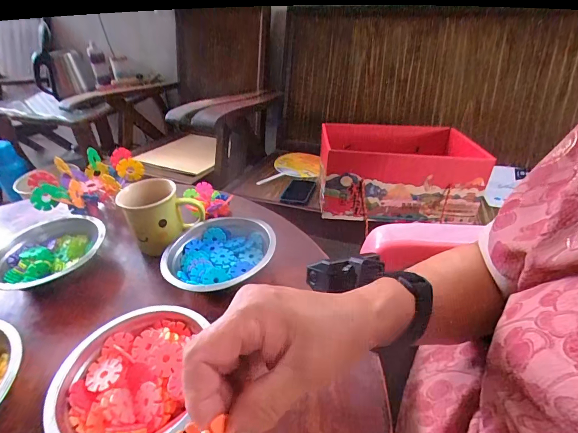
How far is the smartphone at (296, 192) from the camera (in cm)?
105.1
